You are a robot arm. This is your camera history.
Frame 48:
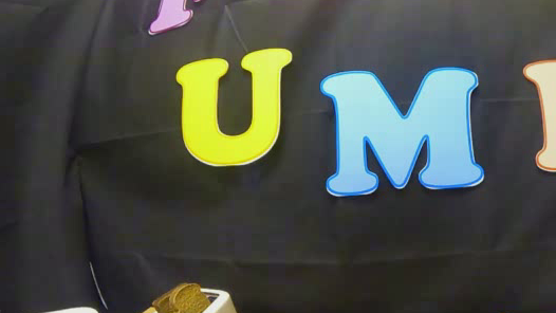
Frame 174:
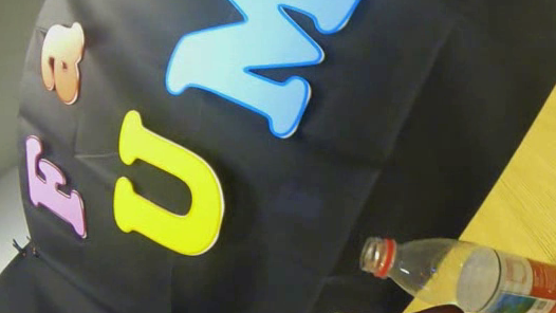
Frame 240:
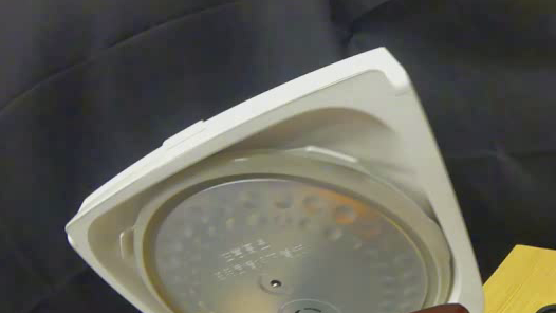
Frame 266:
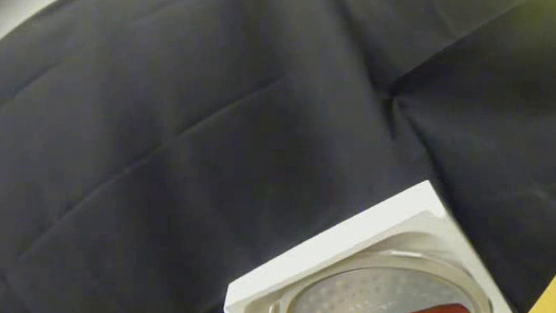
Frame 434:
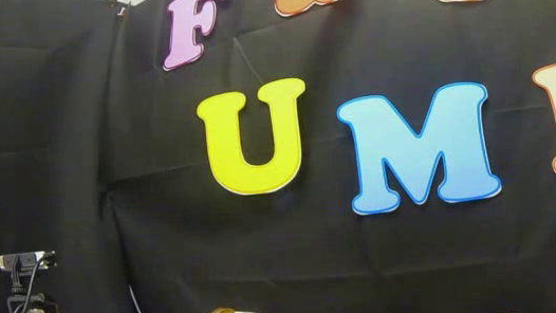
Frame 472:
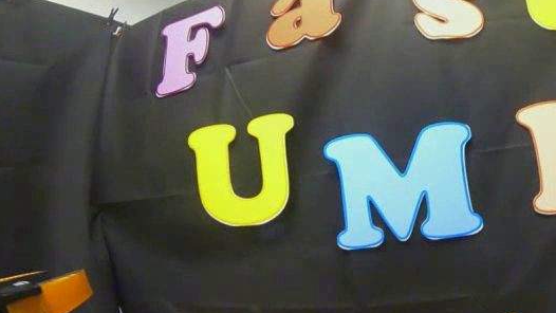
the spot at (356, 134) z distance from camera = 78.6 cm
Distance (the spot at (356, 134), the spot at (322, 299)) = 46.3 cm
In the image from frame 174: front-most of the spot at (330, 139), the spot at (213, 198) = The spot at (330, 139)
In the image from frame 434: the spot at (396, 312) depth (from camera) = 67.8 cm
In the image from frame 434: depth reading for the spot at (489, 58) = 62.8 cm
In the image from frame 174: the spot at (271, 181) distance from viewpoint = 63.6 cm
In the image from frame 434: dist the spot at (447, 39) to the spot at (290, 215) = 59.8 cm
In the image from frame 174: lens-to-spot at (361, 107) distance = 54.1 cm
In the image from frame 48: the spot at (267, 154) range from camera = 79.3 cm
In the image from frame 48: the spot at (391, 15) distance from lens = 71.2 cm
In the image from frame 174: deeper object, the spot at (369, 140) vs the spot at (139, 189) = The spot at (139, 189)
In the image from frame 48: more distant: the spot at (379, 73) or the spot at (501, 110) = The spot at (379, 73)
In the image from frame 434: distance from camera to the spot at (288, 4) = 86.6 cm
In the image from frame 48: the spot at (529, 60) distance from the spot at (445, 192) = 40.1 cm
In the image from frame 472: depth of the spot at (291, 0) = 92.9 cm
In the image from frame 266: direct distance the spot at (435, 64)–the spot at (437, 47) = 3.8 cm
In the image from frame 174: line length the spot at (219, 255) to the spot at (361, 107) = 47.0 cm
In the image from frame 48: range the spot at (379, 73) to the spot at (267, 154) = 32.4 cm
